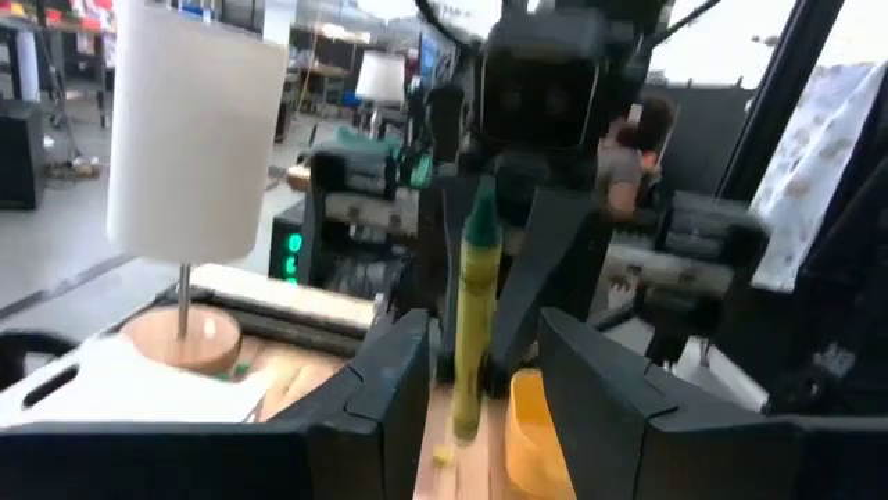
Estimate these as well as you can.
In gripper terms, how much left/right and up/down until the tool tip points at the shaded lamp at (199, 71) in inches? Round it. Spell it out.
Ten inches to the left / three inches up.
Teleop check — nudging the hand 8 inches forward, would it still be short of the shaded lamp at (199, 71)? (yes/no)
Yes.
